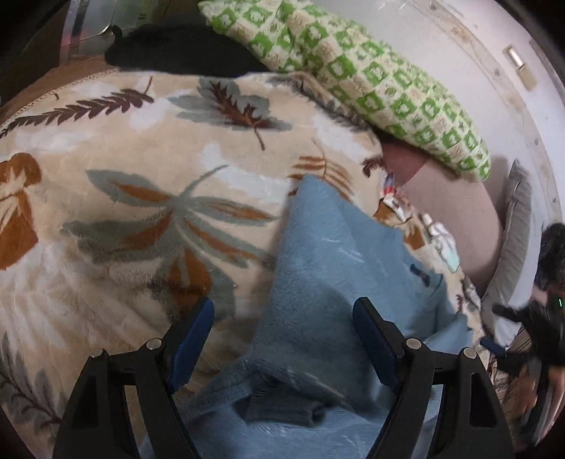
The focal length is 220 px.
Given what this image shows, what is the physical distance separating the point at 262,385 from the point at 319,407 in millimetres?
32

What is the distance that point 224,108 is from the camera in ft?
0.773

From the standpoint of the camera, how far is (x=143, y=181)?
0.145 metres

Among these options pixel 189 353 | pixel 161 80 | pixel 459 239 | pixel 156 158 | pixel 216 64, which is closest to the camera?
pixel 189 353

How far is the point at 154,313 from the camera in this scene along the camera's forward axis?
0.111 meters

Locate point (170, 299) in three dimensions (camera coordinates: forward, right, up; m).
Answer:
(0.121, -0.070, -0.036)

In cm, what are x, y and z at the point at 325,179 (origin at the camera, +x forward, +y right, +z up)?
(27.2, 5.7, 8.2)

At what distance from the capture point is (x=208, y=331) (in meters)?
0.099

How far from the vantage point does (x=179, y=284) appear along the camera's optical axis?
0.129 m

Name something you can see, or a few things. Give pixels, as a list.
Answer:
- light blue garment [332, 254]

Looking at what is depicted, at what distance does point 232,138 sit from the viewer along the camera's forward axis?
21.7cm

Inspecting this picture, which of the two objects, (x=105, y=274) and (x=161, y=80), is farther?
(x=161, y=80)

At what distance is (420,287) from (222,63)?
465 millimetres

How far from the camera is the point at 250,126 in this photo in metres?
0.244

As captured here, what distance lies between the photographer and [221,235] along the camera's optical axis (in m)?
0.162

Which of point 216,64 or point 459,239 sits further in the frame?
point 459,239

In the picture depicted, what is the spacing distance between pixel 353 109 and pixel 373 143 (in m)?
0.085

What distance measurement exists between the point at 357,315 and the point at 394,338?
32 millimetres
